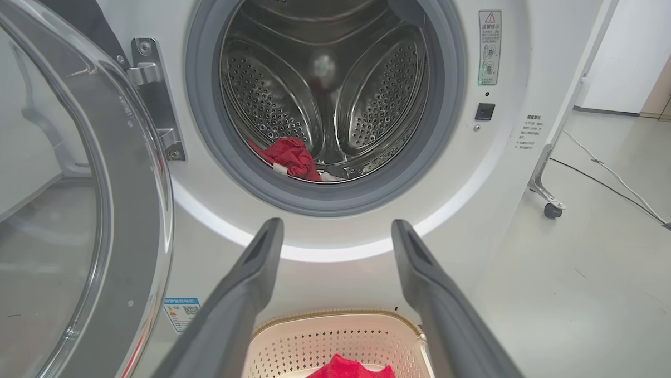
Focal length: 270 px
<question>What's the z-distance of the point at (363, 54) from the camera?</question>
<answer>60.9 centimetres</answer>
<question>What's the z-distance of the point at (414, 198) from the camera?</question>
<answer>39.8 centimetres</answer>
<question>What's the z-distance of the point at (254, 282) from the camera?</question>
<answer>7.9 centimetres</answer>
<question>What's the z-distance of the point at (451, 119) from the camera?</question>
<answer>33.9 centimetres</answer>
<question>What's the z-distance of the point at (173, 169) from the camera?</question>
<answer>35.5 centimetres</answer>
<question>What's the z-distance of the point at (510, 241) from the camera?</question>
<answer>84.7 centimetres</answer>
